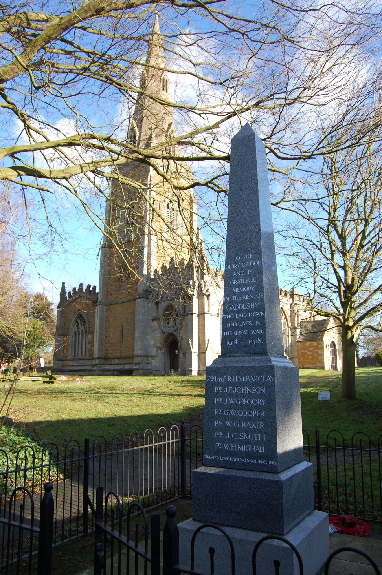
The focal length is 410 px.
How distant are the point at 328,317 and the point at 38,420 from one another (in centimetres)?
1105

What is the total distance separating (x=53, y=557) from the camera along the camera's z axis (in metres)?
4.86

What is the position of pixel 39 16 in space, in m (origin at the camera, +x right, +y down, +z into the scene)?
(-2.72, -4.87, 7.44)

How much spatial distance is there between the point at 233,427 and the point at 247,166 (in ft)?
10.5

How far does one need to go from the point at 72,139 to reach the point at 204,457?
6523 mm

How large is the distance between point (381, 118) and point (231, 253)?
5816 millimetres

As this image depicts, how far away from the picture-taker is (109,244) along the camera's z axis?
31078 millimetres

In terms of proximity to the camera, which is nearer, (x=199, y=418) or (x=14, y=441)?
(x=14, y=441)

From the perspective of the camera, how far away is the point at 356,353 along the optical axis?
52625mm

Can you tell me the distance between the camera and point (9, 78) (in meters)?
7.42

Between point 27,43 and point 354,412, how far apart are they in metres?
13.5

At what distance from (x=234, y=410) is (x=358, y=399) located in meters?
13.1

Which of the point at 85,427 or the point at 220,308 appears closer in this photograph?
the point at 85,427

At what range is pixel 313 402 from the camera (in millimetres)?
15773

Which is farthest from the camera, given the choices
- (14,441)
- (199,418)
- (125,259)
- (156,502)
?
(199,418)

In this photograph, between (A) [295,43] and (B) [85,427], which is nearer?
(A) [295,43]

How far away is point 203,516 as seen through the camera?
4.20m

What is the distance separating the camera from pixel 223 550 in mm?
3832

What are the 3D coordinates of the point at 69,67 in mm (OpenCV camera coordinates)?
(-2346, -4232, 7973)

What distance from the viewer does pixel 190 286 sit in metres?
28.4

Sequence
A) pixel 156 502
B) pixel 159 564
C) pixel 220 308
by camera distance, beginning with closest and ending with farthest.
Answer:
pixel 159 564 < pixel 156 502 < pixel 220 308

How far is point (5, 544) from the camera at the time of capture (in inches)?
219

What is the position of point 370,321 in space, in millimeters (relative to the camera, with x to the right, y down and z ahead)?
(7303, 1395, 16859)
